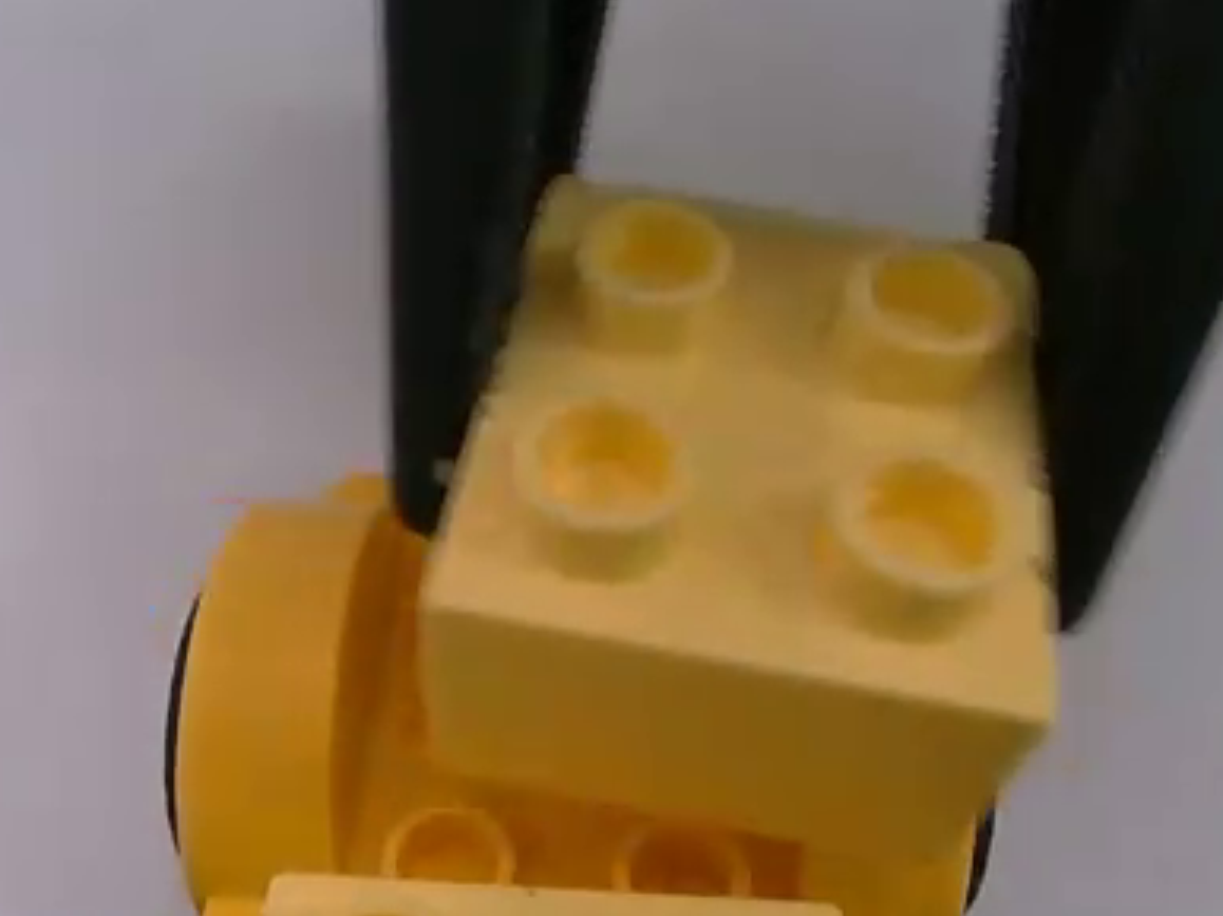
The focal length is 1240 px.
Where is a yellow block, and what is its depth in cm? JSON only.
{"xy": [739, 594], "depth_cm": 6.5}
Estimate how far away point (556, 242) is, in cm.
7.7
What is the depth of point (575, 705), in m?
0.068
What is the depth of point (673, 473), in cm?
6.6
